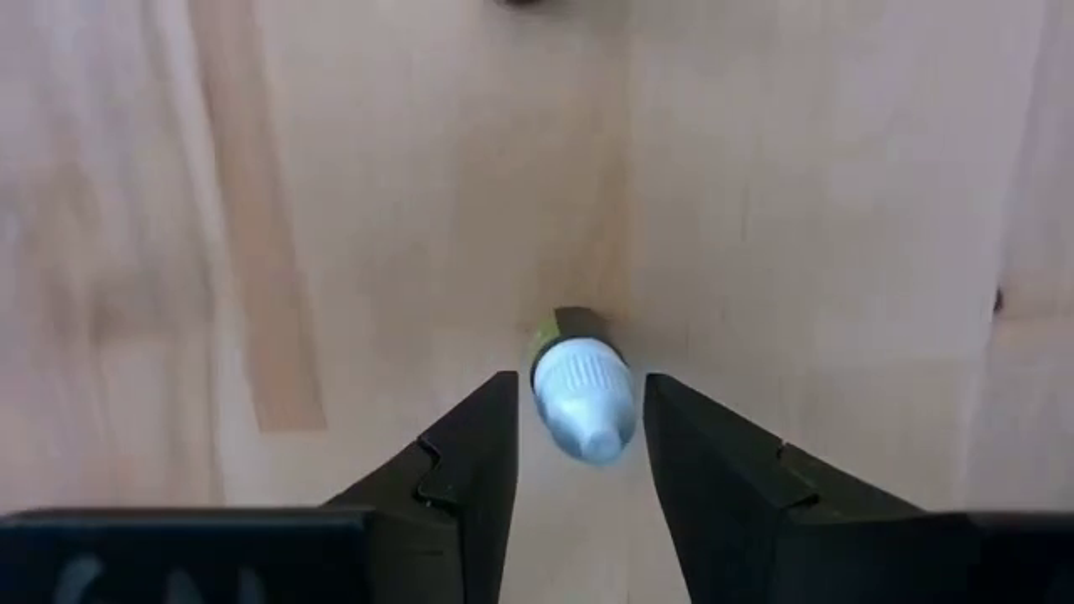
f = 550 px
Planning a pinch grasp on the bottle: how wide is it?
(A) 1.9 centimetres
(B) 3.4 centimetres
Answer:
(A)
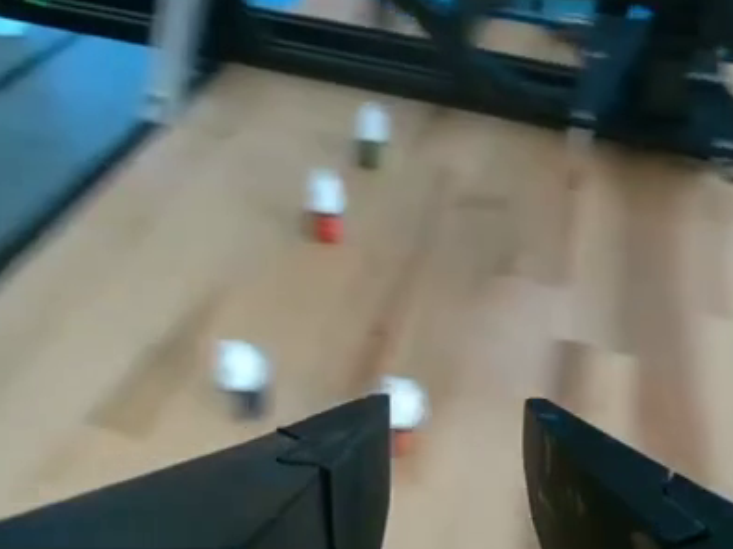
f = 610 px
Planning a pinch grasp on the white cap at (240, 362): how wide is it?
(A) 2.3 centimetres
(B) 4.5 centimetres
Answer:
(A)
